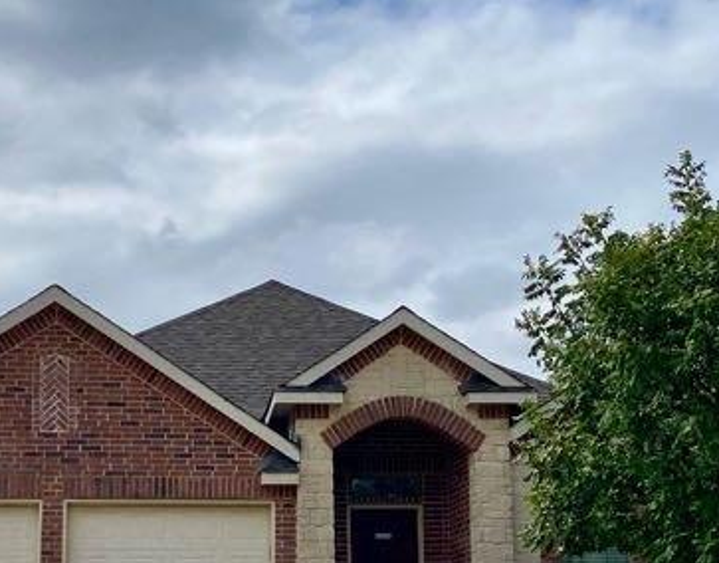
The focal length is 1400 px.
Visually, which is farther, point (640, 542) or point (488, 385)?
point (488, 385)

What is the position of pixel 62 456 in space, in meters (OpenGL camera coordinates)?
(-3.80, -2.25, -17.78)

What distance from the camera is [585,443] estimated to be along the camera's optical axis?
12521mm

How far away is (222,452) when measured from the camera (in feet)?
59.4

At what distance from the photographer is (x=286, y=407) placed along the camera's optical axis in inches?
735

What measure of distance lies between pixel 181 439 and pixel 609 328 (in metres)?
7.71

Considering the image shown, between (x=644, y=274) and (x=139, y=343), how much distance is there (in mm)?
8461

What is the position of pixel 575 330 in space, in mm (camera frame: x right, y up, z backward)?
(1978, -451, -12819)

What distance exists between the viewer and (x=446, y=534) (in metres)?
20.0

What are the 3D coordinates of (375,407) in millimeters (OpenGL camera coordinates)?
(212, -1693, -18693)

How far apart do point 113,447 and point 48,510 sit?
1145mm

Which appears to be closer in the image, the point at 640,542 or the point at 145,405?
the point at 640,542

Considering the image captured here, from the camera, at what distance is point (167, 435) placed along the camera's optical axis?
59.2 feet

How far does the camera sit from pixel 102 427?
1798 cm

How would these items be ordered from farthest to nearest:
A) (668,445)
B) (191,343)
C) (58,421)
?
(191,343)
(58,421)
(668,445)

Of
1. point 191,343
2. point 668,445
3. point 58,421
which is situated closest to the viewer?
point 668,445

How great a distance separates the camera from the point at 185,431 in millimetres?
18097

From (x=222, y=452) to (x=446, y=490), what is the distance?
378 cm

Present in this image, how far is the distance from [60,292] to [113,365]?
46.4 inches

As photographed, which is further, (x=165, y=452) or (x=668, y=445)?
(x=165, y=452)

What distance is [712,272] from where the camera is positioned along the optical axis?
1162 centimetres

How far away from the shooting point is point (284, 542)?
1790 cm

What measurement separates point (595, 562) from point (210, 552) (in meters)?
5.38
